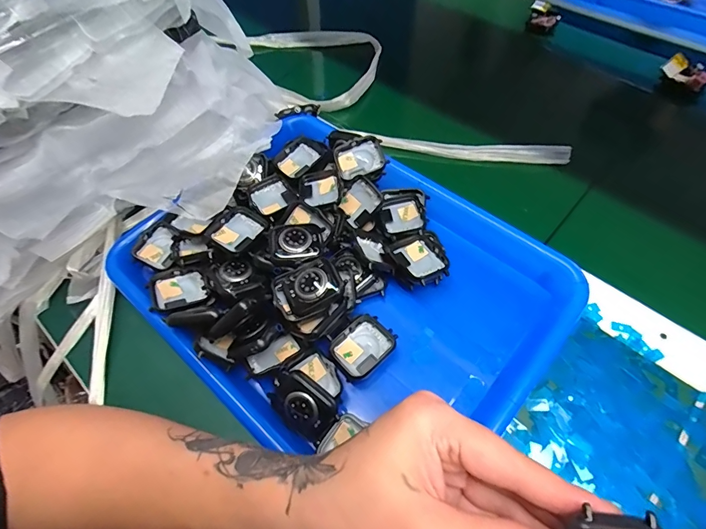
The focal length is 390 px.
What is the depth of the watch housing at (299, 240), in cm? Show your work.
Opposite edges: (269, 242), (322, 242)
True size ≈ 4.3 cm
Size in the image = 322 − 269 = 53 px
Depth = focal length × true size / size in the image = 390 × 4.3 / 53 = 31.6 cm
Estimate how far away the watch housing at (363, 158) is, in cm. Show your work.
Opposite edges: (334, 159), (386, 159)
True size ≈ 4.7 cm
Size in the image = 386 − 334 = 52 px
Depth = focal length × true size / size in the image = 390 × 4.7 / 52 = 35.2 cm
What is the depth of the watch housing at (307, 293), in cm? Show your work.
Opposite edges: (274, 305), (338, 274)
True size ≈ 5.3 cm
Size in the image = √((338 − 274)² + (305 − 274)²) = 71 px
Depth = focal length × true size / size in the image = 390 × 5.3 / 71 = 29.1 cm
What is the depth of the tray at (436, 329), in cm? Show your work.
Opposite edges: (187, 366), (577, 265)
True size ≈ 33.0 cm
Size in the image = √((577 − 187)² + (366 − 265)²) = 403 px
Depth = focal length × true size / size in the image = 390 × 33.0 / 403 = 31.9 cm
